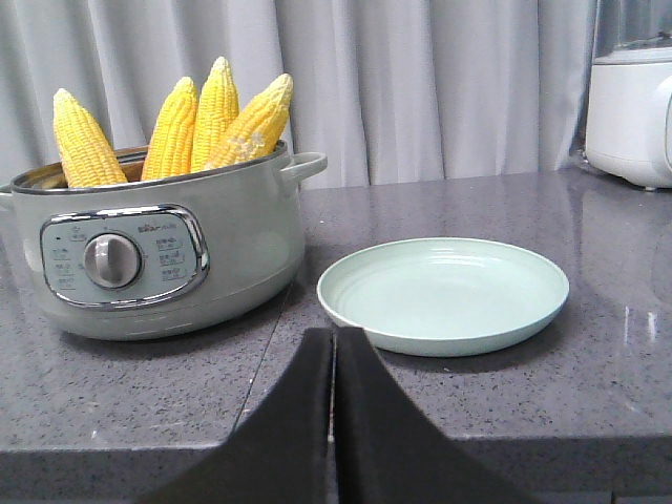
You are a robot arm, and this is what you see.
Give me the depth of the spot at pixel x=149, y=414. 13.4 inches
Not the pixel distance, the real one: how far is the spot at pixel x=25, y=345 from the spot at pixel x=264, y=359? 8.7 inches
Between the spot at pixel x=99, y=67 and the spot at pixel x=464, y=342, how far is it? 32.9 inches
